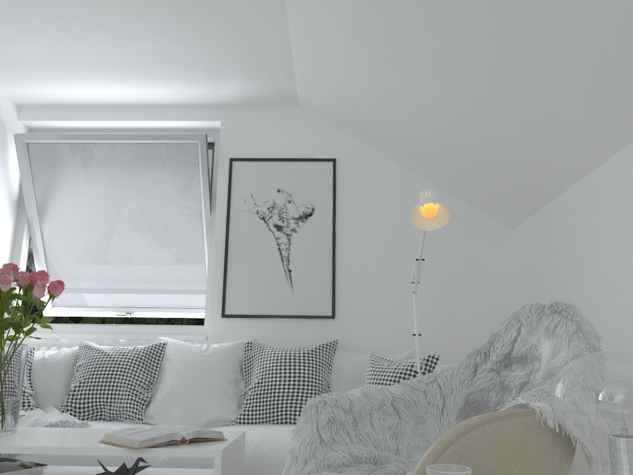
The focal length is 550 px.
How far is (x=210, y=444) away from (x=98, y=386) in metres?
1.41

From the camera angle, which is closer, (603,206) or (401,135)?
(603,206)

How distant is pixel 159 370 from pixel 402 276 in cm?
158

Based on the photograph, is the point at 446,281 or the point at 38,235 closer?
the point at 446,281

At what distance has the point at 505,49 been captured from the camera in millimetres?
2076

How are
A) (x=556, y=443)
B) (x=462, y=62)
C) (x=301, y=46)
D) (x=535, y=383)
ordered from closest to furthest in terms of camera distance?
(x=556, y=443) → (x=535, y=383) → (x=462, y=62) → (x=301, y=46)

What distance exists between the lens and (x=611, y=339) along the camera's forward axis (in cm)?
228

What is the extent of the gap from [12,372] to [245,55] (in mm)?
2070

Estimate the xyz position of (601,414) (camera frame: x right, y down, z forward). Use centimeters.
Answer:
(37, 23, 71)

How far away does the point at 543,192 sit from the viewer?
114 inches

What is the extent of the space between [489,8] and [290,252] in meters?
2.02

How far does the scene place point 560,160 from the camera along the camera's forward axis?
253 cm

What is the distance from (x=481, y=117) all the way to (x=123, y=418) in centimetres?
233

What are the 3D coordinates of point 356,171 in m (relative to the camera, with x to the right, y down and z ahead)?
(0.27, -0.45, 3.68)

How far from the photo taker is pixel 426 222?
1.93 metres

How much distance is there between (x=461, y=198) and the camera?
3585 mm

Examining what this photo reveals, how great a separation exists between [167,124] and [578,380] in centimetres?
355

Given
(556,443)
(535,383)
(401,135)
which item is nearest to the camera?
(556,443)

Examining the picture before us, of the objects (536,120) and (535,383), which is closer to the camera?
(535,383)

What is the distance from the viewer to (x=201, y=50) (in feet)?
10.2

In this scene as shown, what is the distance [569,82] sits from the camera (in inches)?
80.3

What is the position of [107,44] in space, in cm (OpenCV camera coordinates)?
(-117, -108, 307)

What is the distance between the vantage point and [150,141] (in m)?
3.66
